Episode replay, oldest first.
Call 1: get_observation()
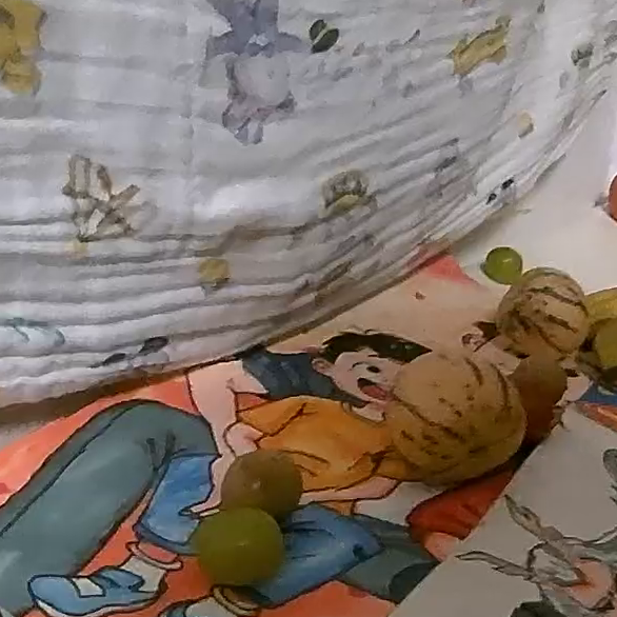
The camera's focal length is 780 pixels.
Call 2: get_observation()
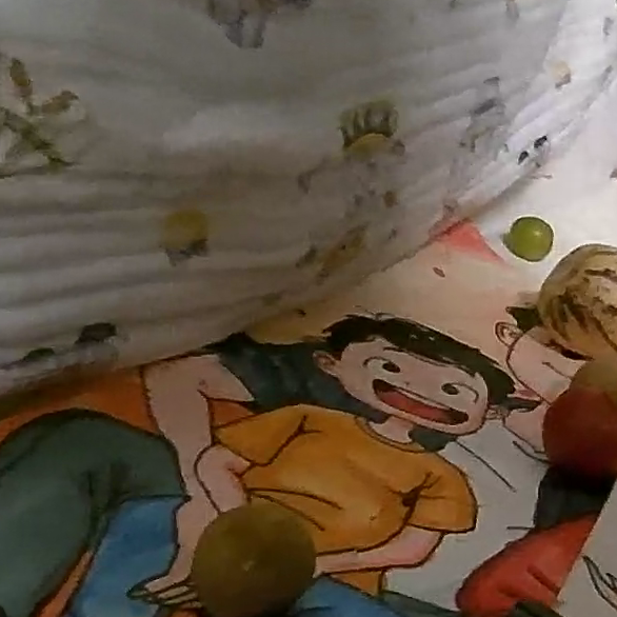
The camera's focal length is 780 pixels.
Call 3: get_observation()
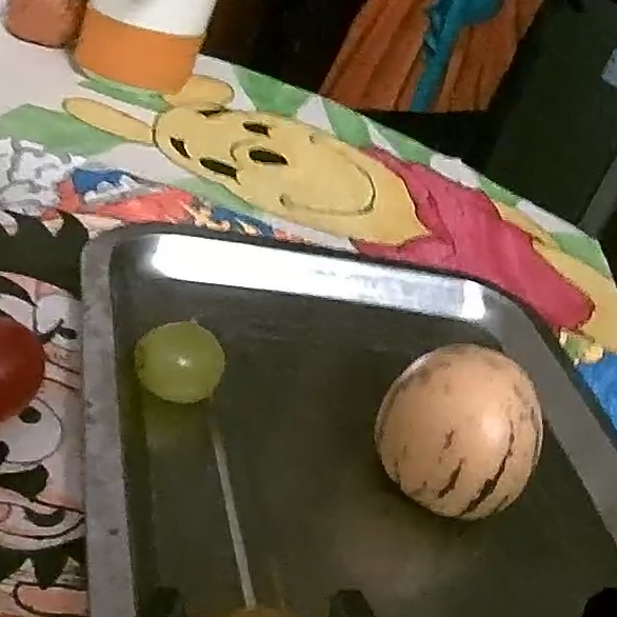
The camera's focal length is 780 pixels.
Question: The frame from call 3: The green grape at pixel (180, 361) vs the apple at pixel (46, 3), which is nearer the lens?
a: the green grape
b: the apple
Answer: a

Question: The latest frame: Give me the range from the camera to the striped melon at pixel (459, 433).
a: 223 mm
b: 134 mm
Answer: a

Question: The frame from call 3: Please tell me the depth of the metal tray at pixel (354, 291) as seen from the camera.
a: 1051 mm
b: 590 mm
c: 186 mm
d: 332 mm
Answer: d

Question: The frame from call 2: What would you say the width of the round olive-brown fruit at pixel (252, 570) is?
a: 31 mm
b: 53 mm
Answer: a

